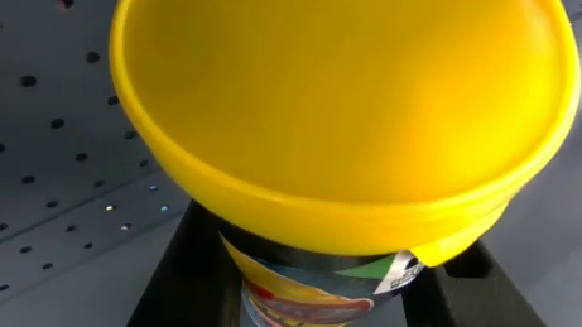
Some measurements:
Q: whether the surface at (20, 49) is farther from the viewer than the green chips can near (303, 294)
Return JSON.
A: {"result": true}
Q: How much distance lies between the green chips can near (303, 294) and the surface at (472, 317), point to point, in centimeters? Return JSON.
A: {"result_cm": 3}
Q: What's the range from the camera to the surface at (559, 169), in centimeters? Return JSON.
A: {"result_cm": 29}
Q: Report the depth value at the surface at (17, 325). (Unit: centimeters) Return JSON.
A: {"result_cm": 23}
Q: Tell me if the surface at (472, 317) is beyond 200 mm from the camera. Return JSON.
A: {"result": false}
